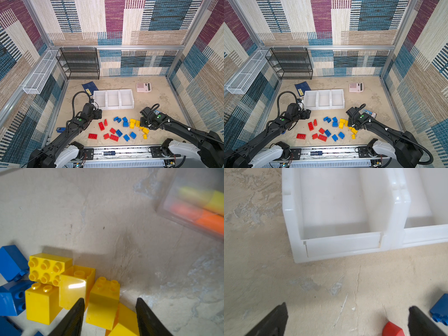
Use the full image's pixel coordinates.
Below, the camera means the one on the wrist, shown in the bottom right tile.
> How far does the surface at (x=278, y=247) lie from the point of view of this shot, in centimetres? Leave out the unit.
19.8
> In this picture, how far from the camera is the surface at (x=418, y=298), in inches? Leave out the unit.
8.0
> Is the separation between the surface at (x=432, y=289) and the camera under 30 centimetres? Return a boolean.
True
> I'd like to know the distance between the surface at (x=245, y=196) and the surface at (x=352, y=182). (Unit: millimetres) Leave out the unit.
159
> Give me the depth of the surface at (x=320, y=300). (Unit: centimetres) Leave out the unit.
19.2
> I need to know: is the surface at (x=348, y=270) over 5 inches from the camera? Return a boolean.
True
